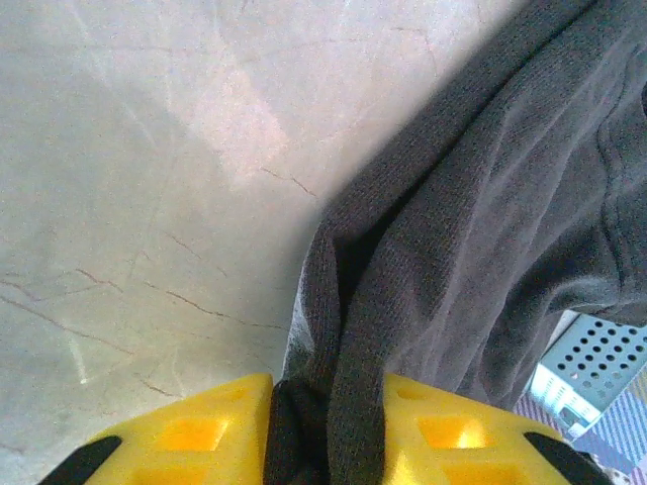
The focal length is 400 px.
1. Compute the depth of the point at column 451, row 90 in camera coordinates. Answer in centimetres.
It's 9.4 cm away.
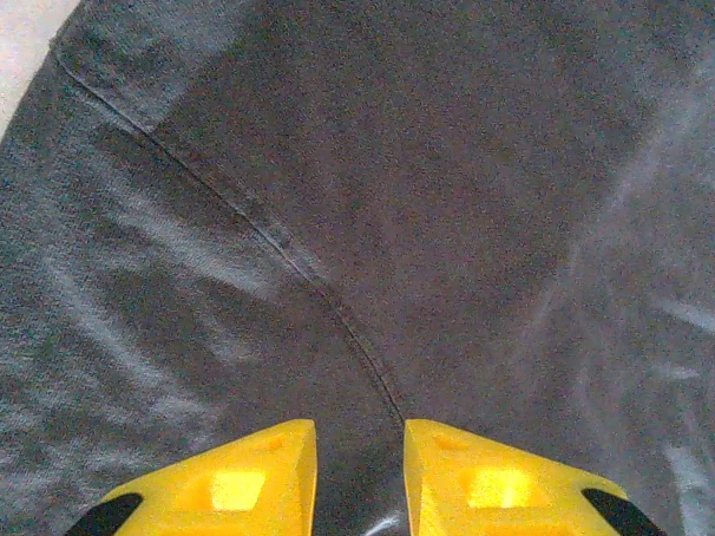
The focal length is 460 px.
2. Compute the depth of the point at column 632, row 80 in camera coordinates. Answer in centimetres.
It's 17.5 cm away.
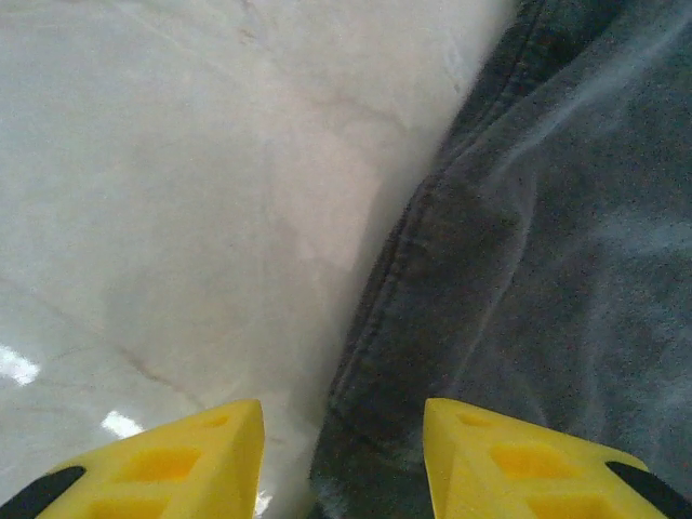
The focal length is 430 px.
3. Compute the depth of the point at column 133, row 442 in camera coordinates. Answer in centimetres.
It's 7.0 cm away.
